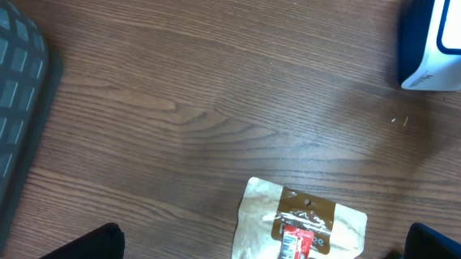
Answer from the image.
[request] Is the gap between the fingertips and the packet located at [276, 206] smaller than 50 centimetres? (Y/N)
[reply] Y
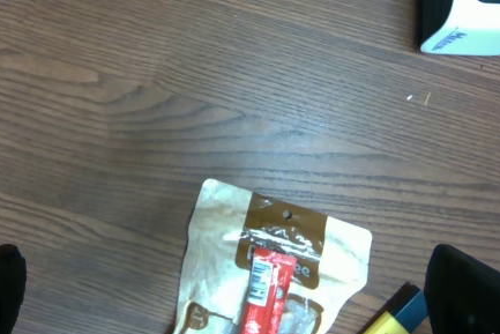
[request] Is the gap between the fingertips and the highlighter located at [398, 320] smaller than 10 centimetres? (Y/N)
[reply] N
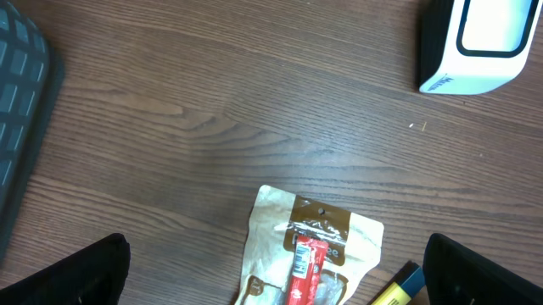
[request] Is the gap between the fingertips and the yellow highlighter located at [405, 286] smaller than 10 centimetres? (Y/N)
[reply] N
